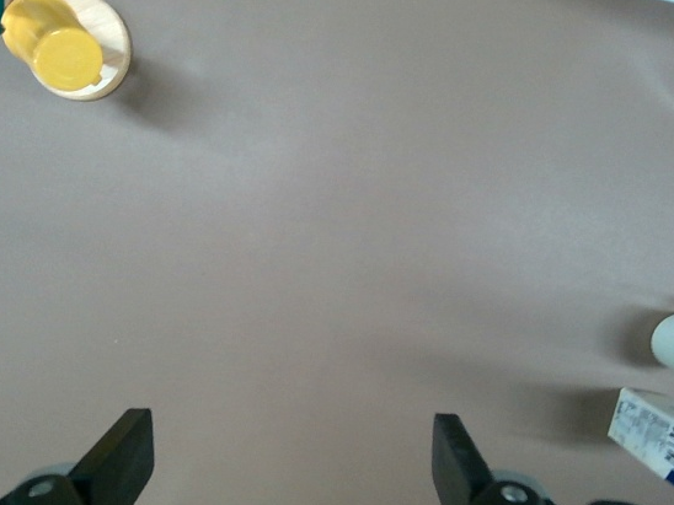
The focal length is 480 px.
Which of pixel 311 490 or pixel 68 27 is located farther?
pixel 311 490

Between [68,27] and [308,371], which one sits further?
[308,371]

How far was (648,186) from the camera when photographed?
631 mm

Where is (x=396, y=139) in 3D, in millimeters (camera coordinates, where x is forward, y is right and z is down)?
(620, 77, -146)

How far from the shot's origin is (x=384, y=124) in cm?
61.8

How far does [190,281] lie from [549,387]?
510 mm

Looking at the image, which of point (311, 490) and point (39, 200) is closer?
point (39, 200)

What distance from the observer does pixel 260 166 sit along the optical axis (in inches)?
24.47

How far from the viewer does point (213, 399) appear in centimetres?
65.2

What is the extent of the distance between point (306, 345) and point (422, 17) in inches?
17.75

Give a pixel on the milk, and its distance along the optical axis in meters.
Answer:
[664, 438], 0.568 meters

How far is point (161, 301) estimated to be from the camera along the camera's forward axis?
2.092 feet

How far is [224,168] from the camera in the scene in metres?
0.621

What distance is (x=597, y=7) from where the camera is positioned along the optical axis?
608mm

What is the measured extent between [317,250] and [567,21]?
16.88 inches

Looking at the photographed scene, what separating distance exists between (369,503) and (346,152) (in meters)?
0.489

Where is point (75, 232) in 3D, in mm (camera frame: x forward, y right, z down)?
(627, -351, -26)

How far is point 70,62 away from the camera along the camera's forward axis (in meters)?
0.466
